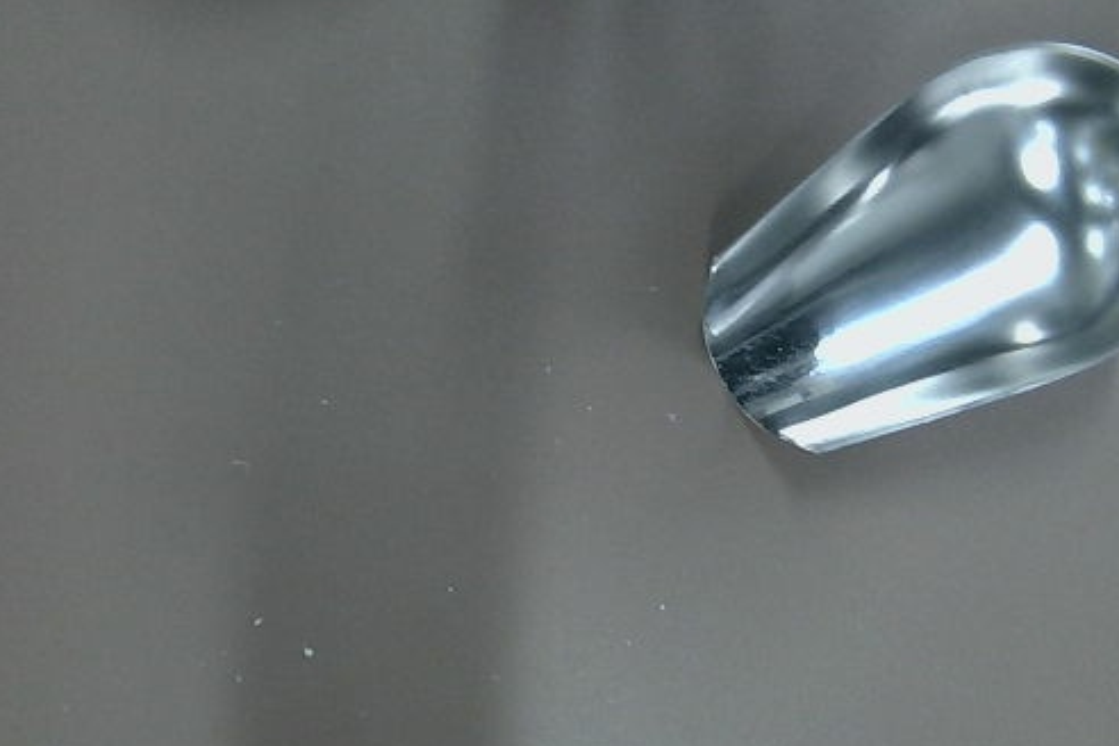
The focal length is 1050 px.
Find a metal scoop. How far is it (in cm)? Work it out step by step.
Position in the image: (997, 237)
Opposite edges: (981, 57), (1085, 367)
Apparent span = √((1085 - 981)² + (367 - 57)²) = 327 px
Real span ≈ 9.6 cm
Depth = focal length · real span / apparent span = 1050 · 9.6 / 327 = 30.8 cm
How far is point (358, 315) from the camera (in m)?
0.35
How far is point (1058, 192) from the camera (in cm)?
31.5
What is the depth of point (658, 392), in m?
0.35
